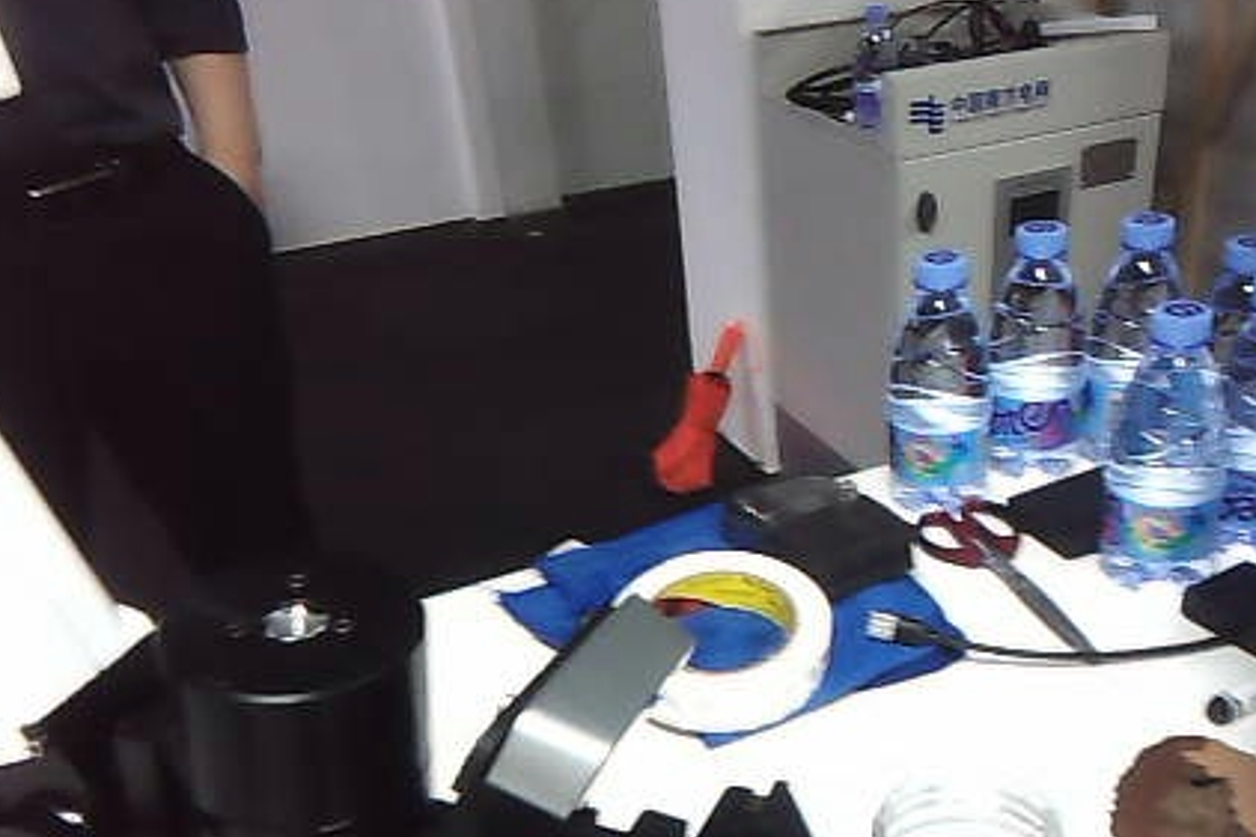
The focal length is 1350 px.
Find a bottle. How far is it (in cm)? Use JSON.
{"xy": [1162, 478], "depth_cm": 78.5}
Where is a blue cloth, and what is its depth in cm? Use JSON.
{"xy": [587, 576], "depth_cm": 82.6}
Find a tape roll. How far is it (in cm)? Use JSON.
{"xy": [706, 701], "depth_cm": 68.6}
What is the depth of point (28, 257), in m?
1.158
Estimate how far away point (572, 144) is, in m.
4.234
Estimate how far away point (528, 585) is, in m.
0.838
